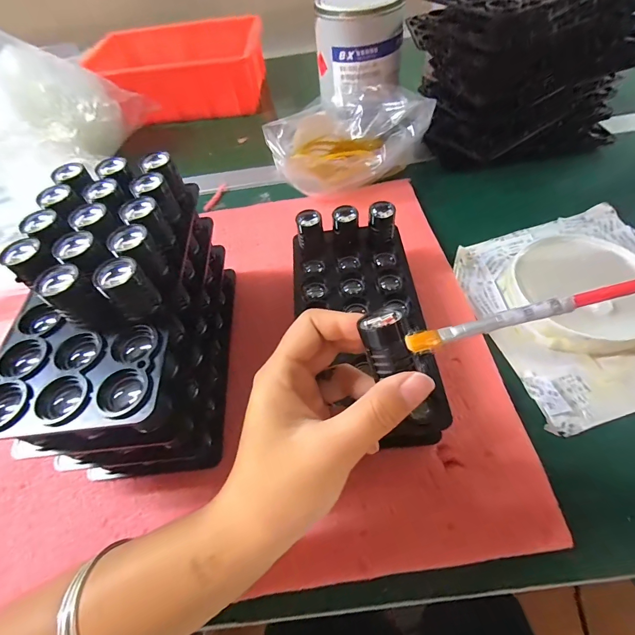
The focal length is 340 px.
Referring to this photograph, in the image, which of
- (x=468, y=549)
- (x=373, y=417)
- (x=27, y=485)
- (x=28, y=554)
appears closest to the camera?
(x=373, y=417)

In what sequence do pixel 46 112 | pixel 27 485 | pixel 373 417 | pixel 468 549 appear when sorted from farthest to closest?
pixel 46 112, pixel 27 485, pixel 468 549, pixel 373 417

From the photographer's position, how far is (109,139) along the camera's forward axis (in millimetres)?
489

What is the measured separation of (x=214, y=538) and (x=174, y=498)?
0.327ft

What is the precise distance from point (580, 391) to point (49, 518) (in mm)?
405

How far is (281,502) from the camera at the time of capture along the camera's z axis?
0.487 feet

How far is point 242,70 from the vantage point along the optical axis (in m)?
0.539

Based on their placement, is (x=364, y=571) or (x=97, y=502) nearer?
(x=364, y=571)

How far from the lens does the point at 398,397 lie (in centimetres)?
14.8

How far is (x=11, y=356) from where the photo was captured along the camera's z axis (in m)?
0.193

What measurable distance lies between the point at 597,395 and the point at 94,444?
1.152ft

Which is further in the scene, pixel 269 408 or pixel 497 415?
pixel 497 415

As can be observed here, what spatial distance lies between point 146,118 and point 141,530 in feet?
1.864

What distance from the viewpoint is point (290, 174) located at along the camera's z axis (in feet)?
1.298

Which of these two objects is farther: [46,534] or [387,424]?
[46,534]

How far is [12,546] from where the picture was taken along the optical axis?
0.761 ft

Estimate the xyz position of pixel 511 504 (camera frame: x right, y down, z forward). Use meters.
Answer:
(0.125, 0.120, 0.219)

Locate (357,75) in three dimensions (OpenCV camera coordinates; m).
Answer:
(0.049, -0.295, 0.416)

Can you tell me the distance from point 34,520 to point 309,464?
23.4 centimetres

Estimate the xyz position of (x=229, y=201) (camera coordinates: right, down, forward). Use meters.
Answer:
(-0.116, -0.152, 0.449)

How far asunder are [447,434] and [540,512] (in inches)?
2.69

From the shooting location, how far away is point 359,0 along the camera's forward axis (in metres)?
0.389

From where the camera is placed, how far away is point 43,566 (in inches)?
8.88
